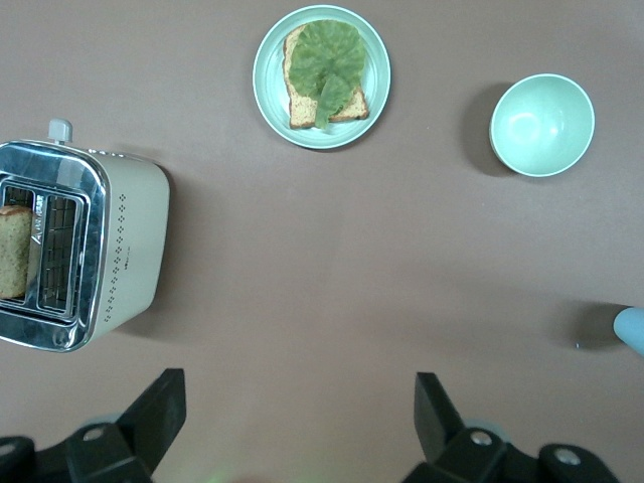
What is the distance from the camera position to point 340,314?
0.630 meters

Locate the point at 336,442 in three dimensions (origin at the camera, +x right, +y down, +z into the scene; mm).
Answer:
(19, 335, 662)

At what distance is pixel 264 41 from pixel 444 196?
34.9 centimetres

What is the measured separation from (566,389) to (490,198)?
1.103 feet

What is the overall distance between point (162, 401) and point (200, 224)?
523mm

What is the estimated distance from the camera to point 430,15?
0.561 metres

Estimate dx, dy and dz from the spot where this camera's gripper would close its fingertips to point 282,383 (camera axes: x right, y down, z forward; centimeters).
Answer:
(-6.2, 16.9, 48.9)

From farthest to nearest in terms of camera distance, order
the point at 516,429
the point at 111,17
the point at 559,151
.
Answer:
the point at 516,429
the point at 111,17
the point at 559,151

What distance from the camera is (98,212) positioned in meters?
0.449

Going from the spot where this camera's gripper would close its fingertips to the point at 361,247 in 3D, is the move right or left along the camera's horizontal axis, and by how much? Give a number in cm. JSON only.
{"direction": "right", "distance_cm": 6.8}

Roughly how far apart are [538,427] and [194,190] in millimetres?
679

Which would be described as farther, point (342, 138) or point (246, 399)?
point (246, 399)

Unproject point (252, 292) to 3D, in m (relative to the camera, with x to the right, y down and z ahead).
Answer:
(-0.119, 0.076, 0.635)

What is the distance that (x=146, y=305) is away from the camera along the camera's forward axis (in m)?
0.613

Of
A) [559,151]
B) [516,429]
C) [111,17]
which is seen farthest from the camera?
[516,429]

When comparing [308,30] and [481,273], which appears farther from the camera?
[481,273]

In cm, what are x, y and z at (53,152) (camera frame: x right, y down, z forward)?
(-31.2, -10.8, 44.5)

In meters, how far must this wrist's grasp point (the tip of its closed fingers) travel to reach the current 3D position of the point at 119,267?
0.418

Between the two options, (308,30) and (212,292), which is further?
(212,292)

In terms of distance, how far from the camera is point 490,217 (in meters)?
0.595

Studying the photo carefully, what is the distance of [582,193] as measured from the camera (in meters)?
0.581

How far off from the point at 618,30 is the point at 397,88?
1.035ft

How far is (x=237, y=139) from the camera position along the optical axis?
0.602 m

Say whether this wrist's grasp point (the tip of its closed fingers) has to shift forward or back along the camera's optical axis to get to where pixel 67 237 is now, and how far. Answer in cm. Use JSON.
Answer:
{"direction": "forward", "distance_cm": 31.5}

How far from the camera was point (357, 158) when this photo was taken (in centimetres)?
59.5

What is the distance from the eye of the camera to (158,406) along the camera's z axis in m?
0.128

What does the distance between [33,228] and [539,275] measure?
2.287 ft
